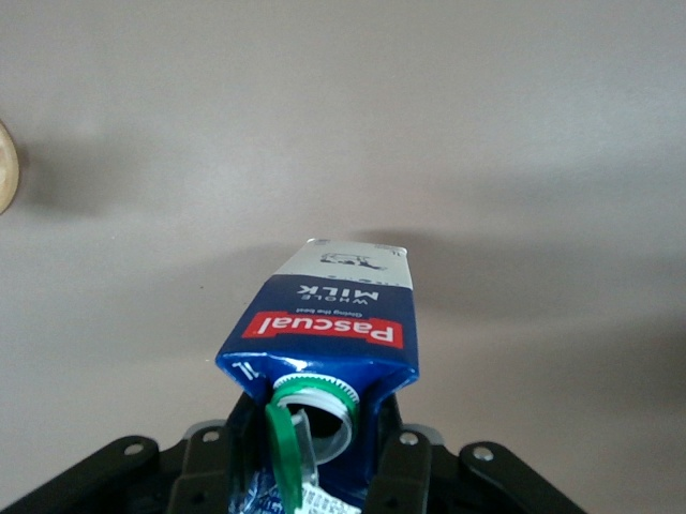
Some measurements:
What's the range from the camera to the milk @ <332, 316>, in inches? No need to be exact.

About 6 inches.

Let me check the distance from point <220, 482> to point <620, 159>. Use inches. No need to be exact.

About 17 inches.

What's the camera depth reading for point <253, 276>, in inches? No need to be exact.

About 17 inches.

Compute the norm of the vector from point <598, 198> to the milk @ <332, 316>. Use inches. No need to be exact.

About 14 inches.

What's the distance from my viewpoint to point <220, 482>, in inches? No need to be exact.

About 4 inches.

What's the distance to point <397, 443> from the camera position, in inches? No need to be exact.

About 4 inches.

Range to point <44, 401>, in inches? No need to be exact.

About 19 inches.

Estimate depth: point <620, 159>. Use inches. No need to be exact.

About 15 inches.

